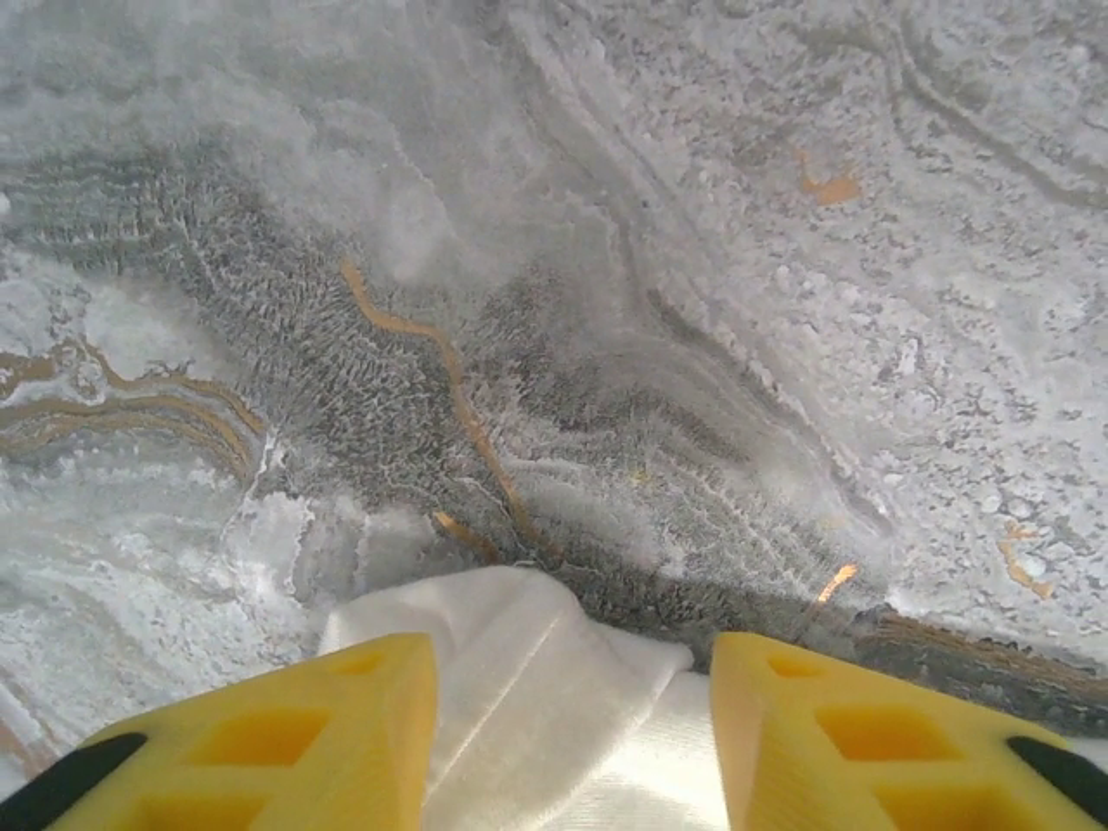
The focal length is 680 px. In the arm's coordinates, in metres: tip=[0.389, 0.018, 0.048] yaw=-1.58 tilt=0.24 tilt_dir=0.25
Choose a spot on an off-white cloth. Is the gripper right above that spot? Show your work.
Off-white cloth: at (575, 722)
Where the gripper would land: (582, 571)
Gap right in the picture ≈ -0.001 m
Gap up in the picture ≈ -0.025 m
Picture right, in the arm's axes = (cos(yaw), sin(yaw)) = (cos(-1.58), sin(-1.58)) = (-0.009, -1.000)
Picture up, in the arm's axes = (-sin(yaw), cos(yaw)) = (1.000, -0.009)
Move = gap right * picture right + gap up * picture up = -0.001 * (-0.009, -1.000) + (-0.025) * (1.000, -0.009) = (-0.025, 0.001) m
Goal = tip + move = (0.389, 0.018) + (-0.025, 0.001) = (0.364, 0.019) m
Distance to move = sqrt((-0.025)^2 + 0.001^2) = 0.025 m
Lined up (within 0.02 m)? 0.025 >= 0.02, so no
